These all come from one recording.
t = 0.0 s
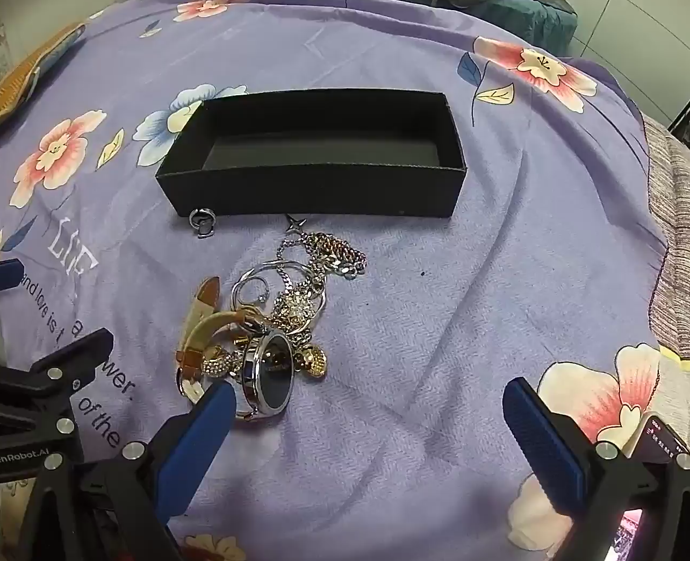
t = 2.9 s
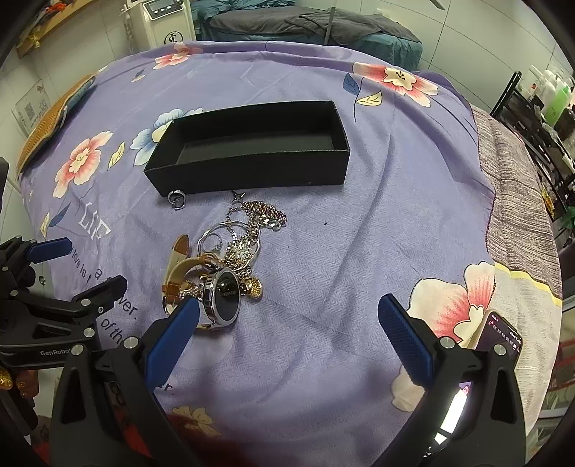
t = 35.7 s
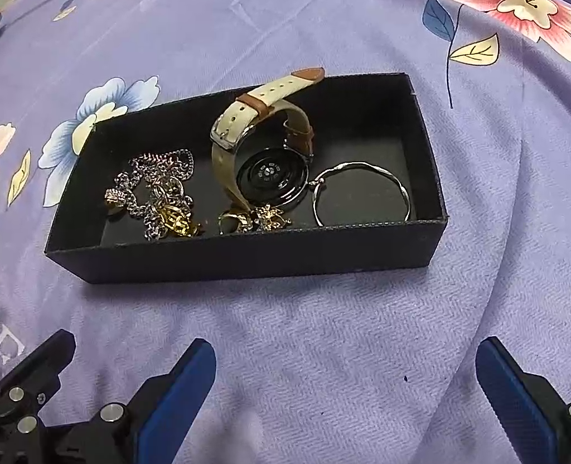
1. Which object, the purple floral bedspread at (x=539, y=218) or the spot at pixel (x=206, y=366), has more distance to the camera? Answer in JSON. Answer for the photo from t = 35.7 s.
{"answer": "purple floral bedspread at (x=539, y=218)"}
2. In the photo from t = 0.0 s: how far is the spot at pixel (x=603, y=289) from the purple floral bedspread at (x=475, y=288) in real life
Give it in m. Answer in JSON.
{"answer_m": 0.105}
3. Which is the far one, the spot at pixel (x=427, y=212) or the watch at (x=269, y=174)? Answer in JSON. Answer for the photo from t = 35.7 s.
{"answer": "watch at (x=269, y=174)"}
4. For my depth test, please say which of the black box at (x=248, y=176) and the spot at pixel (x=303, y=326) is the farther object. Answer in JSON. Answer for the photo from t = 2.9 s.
{"answer": "black box at (x=248, y=176)"}
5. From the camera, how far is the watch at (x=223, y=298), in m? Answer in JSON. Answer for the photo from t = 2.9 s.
{"answer_m": 0.137}
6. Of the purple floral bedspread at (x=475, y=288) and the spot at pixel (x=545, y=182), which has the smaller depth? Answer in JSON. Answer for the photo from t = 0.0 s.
{"answer": "purple floral bedspread at (x=475, y=288)"}
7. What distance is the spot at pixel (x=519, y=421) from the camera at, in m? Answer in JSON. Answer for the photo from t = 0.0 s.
{"answer_m": 0.090}
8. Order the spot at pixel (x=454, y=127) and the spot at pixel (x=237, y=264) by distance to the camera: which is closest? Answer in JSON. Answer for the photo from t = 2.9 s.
{"answer": "spot at pixel (x=237, y=264)"}
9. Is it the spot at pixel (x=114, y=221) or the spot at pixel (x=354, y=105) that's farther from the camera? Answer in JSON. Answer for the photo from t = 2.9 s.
{"answer": "spot at pixel (x=354, y=105)"}
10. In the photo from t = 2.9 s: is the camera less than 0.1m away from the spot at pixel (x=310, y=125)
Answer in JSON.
{"answer": false}
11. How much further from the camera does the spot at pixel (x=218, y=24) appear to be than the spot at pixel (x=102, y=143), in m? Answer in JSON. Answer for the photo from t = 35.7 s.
{"answer_m": 0.088}
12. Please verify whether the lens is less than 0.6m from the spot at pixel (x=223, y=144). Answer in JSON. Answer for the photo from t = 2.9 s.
{"answer": true}
